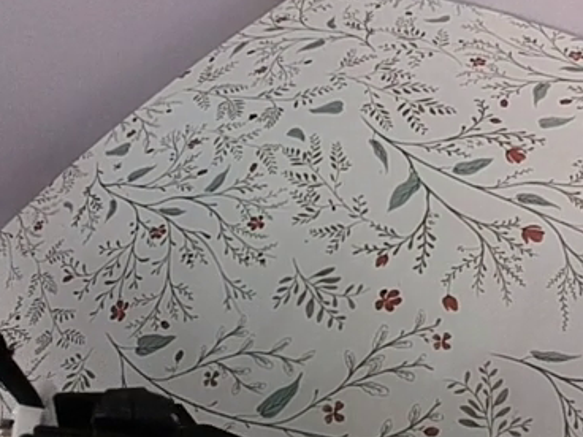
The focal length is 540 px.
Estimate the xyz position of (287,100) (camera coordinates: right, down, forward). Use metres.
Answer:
(-0.004, -0.111, 0.504)

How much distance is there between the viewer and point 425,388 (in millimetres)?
287

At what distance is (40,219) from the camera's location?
1.712 ft

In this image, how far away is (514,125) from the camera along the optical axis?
39.4 centimetres

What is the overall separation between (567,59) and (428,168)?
0.18 metres

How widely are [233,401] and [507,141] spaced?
272mm

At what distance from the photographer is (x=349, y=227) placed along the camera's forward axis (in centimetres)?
38.1

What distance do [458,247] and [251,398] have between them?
0.16m

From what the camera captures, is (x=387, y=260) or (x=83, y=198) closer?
(x=387, y=260)

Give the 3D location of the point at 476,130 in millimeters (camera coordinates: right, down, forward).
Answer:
(143, -71, 403)

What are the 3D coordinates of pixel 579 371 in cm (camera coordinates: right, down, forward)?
(15.9, 8.2, 26.1)

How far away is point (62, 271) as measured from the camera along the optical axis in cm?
45.4

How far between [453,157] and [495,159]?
31mm

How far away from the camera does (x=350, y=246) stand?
0.37 metres

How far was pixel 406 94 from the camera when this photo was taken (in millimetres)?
457

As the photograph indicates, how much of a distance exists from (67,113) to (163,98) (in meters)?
0.12

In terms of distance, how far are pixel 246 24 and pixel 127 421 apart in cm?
68.7

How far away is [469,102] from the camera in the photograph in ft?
1.40

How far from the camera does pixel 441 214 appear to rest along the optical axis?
362mm

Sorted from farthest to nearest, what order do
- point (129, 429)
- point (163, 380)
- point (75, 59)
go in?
point (75, 59) → point (163, 380) → point (129, 429)

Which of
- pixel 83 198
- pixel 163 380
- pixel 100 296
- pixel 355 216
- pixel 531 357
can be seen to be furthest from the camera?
pixel 83 198

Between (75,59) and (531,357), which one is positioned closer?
(531,357)
